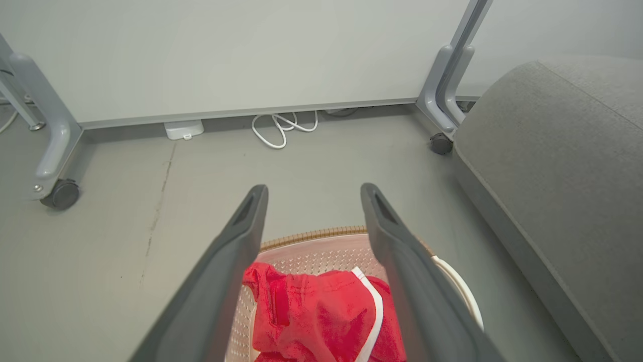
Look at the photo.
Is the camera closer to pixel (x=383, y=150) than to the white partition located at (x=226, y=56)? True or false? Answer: False
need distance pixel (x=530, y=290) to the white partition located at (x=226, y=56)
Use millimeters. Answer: Roughly 806 millimeters in a straight line.
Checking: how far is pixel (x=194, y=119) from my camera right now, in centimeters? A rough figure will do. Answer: Somewhere near 62 centimeters.
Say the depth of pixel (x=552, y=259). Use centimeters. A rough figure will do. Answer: Roughly 37 centimeters.
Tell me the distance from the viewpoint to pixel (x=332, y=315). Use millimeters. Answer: It's roughly 248 millimeters from the lens.
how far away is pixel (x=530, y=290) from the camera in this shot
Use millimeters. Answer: That's 478 millimeters.
